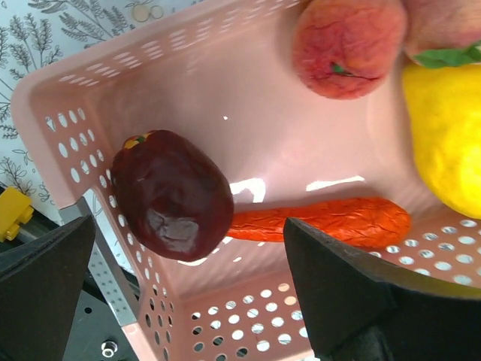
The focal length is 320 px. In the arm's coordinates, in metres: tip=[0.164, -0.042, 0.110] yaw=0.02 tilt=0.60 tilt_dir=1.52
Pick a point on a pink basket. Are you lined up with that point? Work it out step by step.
Pink basket: at (194, 77)
Where the gripper would land, going straight down: (185, 199)
Gap right in the image: about 0.007 m
Gap up in the image: about 0.069 m
Image right, in the arm's axes = (cos(yaw), sin(yaw)) = (cos(0.02), sin(0.02)) = (1.000, 0.020)
Image up, in the arm's axes = (-sin(yaw), cos(yaw)) = (-0.020, 1.000)
Move = gap right * image right + gap up * image up = 0.007 * (1.000, 0.020) + 0.069 * (-0.020, 1.000) = (0.006, 0.069) m
Goal = tip + move = (0.164, -0.042) + (0.006, 0.069) = (0.170, 0.027) m
Distance to move = sqrt(0.006^2 + 0.069^2) = 0.069 m
Lined up (within 0.02 m)? 0.069 >= 0.02, so no
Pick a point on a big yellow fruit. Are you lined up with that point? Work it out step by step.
Big yellow fruit: at (457, 97)
Where the gripper would land, going straight down: (185, 199)
Gap right in the image: about 0.166 m
Gap up in the image: about 0.056 m
Image right, in the arm's axes = (cos(yaw), sin(yaw)) = (cos(0.02), sin(0.02)) = (1.000, 0.020)
Image up, in the arm's axes = (-sin(yaw), cos(yaw)) = (-0.020, 1.000)
Move = gap right * image right + gap up * image up = 0.166 * (1.000, 0.020) + 0.056 * (-0.020, 1.000) = (0.165, 0.059) m
Goal = tip + move = (0.164, -0.042) + (0.165, 0.059) = (0.329, 0.017) m
Distance to move = sqrt(0.165^2 + 0.059^2) = 0.175 m
Lined up (within 0.02 m)? 0.175 >= 0.02, so no
